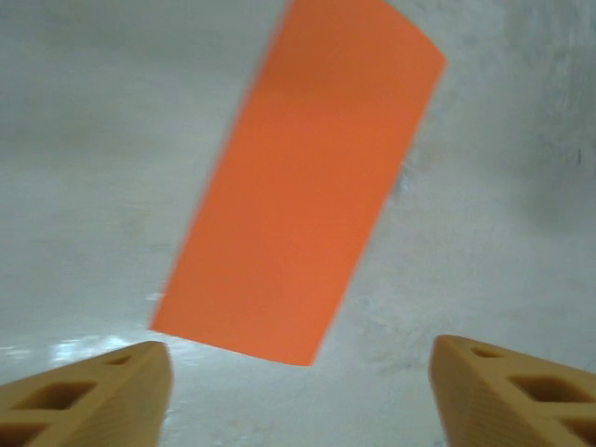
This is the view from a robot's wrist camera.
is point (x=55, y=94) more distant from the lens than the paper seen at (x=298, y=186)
no
